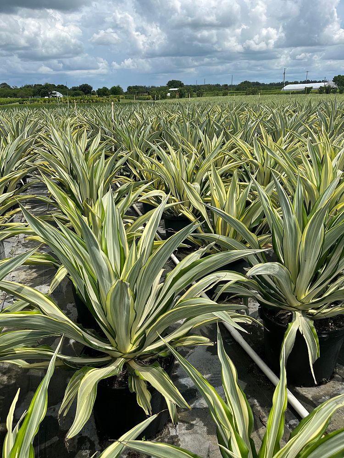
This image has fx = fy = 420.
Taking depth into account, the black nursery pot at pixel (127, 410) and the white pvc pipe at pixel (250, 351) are 0.6 meters apart.
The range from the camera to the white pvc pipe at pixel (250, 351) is 1.9 meters.
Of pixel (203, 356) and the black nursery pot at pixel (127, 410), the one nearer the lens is the black nursery pot at pixel (127, 410).
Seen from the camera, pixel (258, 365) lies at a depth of 1.8 meters.
